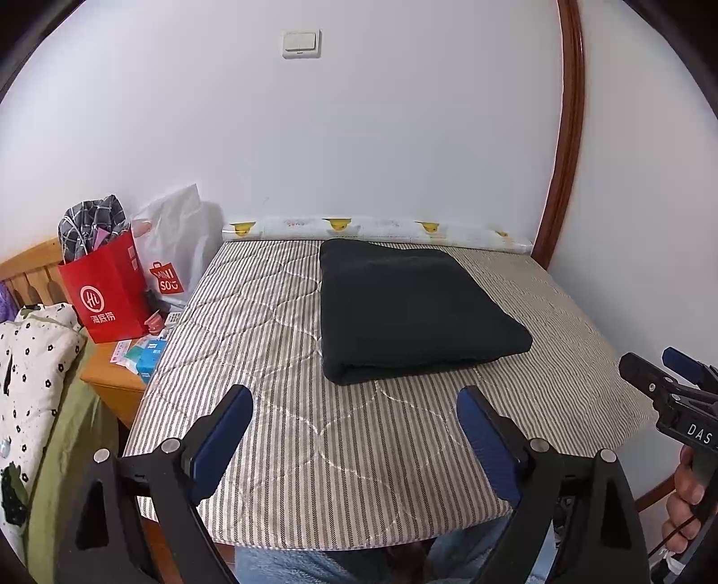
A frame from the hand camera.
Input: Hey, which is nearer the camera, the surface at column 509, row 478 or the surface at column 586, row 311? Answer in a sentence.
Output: Between the surface at column 509, row 478 and the surface at column 586, row 311, the one that comes first in depth is the surface at column 509, row 478.
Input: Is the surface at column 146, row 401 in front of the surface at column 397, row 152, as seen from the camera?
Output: yes
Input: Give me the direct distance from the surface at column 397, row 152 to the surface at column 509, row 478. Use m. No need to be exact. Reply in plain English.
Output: Straight-line distance, the surface at column 397, row 152 to the surface at column 509, row 478: 0.71 m.
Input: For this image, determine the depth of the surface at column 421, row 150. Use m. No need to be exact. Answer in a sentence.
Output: The camera sees the surface at column 421, row 150 at a depth of 0.61 m.
